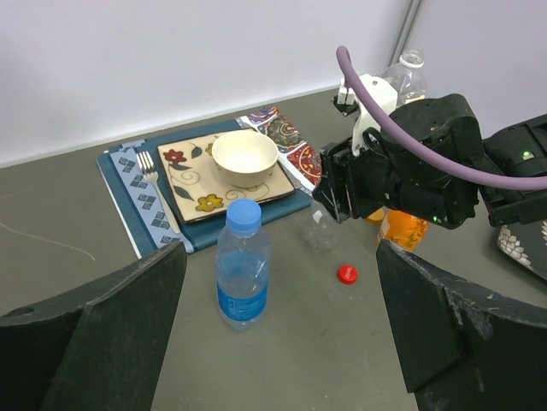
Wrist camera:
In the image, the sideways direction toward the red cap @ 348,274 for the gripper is right.
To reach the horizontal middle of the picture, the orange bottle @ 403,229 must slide left.
